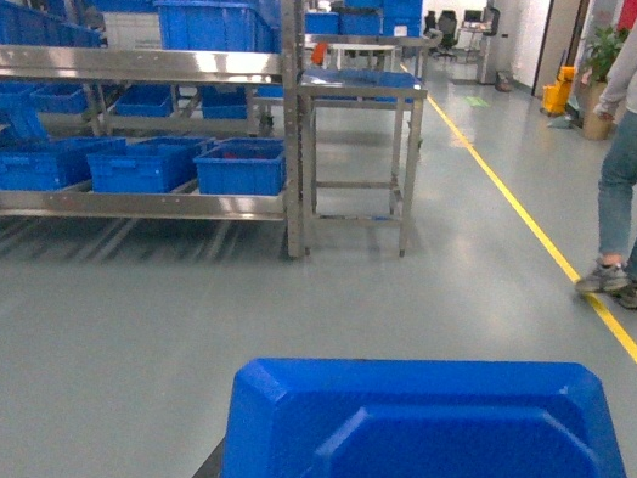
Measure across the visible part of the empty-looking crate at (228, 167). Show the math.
Actual span ≈ 35.9 cm
Edge pixels: (197, 167), (285, 167)
Span in pixels = 285 − 197 = 88 px
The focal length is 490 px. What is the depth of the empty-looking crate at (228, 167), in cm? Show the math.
Distance from the camera = focal length × actual span / span in pixels = 490 × 35.9 / 88 = 199.9 cm
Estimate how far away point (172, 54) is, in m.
1.75
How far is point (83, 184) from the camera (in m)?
2.16
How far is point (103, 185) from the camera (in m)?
2.06
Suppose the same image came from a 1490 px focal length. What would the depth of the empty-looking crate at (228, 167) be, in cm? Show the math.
Distance from the camera = focal length × actual span / span in pixels = 1490 × 35.9 / 88 = 607.9 cm
